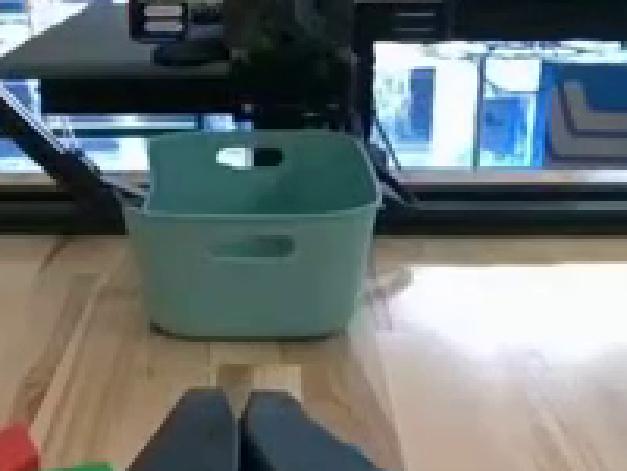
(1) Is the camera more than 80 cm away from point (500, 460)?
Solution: No.
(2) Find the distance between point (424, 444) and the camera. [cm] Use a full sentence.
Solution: The estimated depth of point (424, 444) from the camera is 48.9 cm.
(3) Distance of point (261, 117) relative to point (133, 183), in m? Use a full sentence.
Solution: Point (261, 117) lies at a distance from point (133, 183) of about 0.120 m.
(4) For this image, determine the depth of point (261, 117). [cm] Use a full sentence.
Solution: From where the picture was taken, point (261, 117) is about 74.7 cm away.
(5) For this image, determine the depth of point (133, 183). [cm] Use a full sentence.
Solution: In this image, the depth of point (133, 183) is roughly 79.0 cm.
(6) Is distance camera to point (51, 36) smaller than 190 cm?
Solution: Yes.
